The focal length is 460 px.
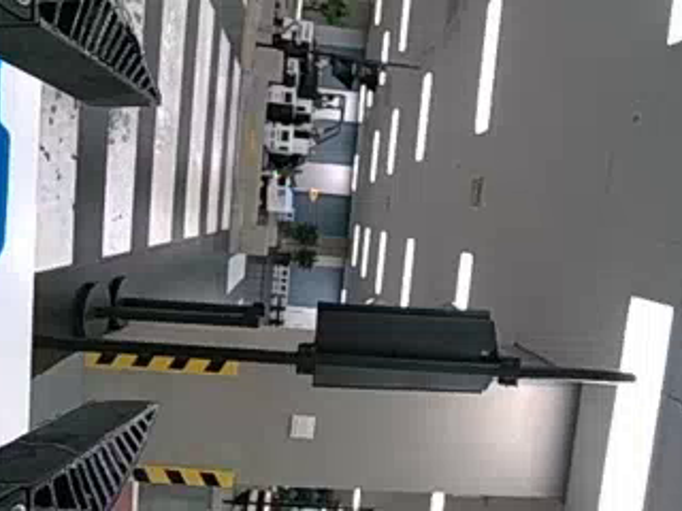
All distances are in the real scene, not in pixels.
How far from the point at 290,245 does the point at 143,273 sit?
818.0 cm

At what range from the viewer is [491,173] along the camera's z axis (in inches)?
157.01

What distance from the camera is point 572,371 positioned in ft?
5.67

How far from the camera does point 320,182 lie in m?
11.13

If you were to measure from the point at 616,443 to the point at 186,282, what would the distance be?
133.03 inches

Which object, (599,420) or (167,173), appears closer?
(599,420)

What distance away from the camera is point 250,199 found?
262.81 inches

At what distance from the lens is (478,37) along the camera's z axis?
4527 mm

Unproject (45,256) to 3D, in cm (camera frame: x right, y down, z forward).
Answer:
(-117.7, 0.4, 181.3)

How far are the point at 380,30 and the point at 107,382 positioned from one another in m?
10.36

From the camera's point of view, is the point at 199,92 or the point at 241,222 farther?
the point at 241,222

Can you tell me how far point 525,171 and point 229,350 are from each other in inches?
103.10

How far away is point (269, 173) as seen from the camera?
853.9cm

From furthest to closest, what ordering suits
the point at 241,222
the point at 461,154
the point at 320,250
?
the point at 320,250, the point at 241,222, the point at 461,154

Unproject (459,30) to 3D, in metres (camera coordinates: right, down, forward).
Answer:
(1.323, -2.525, 5.145)

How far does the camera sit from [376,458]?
96.10 inches

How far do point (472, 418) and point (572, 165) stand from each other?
1.61m

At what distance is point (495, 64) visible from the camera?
13.351ft

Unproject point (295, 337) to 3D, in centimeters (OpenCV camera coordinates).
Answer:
(-25.3, 45.2, 254.4)

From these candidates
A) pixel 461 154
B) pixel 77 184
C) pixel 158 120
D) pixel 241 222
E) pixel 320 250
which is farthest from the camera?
pixel 320 250

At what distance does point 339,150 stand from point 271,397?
30.533ft

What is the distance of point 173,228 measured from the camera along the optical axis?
11.747 ft
